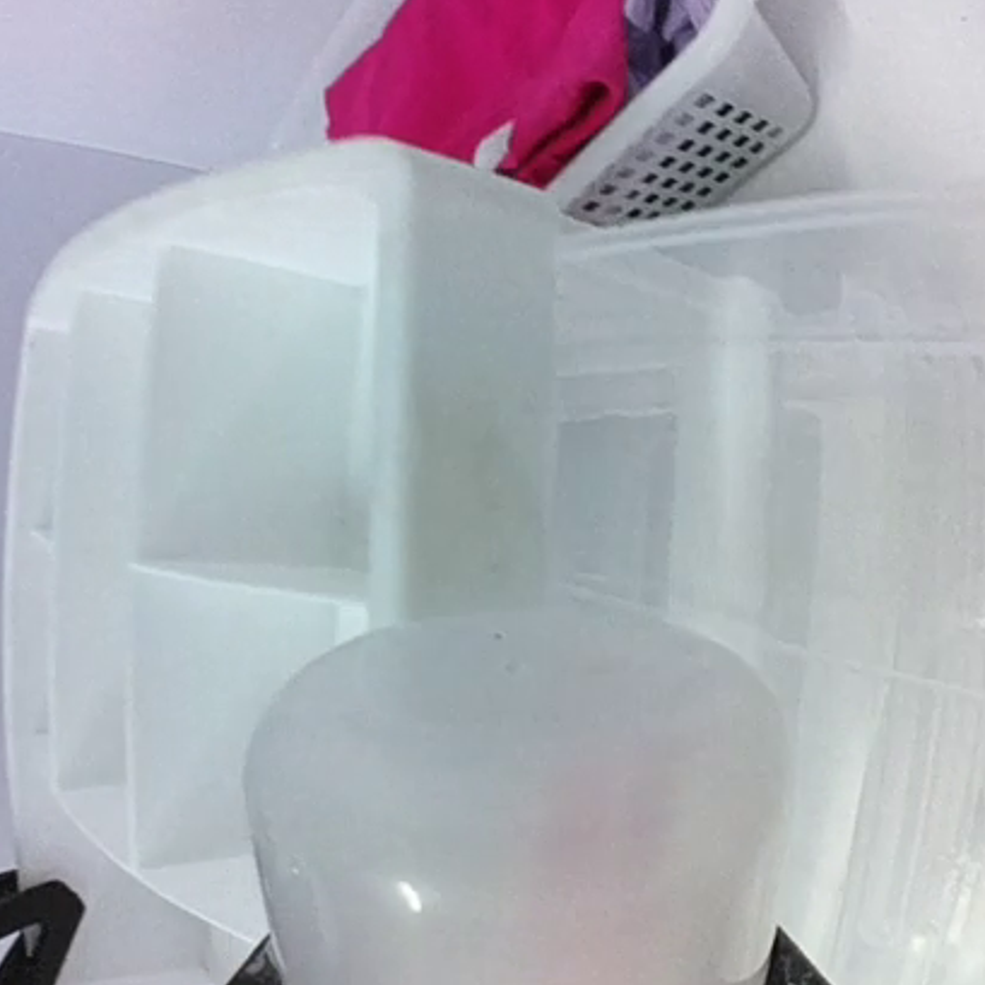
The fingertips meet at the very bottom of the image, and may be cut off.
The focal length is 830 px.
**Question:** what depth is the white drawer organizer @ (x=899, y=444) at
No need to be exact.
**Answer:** 28 cm.

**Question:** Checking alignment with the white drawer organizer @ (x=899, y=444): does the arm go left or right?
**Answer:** Right.

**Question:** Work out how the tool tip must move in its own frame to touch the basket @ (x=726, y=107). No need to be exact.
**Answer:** Right: 7 cm; up: 11 cm; forward: 24 cm.

